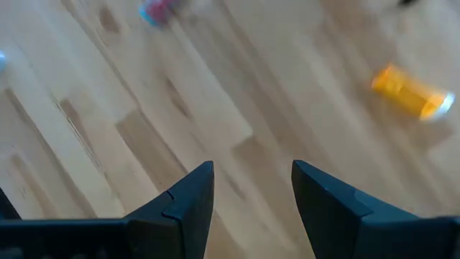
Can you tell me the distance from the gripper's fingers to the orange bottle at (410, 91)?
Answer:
About 0.218 m.
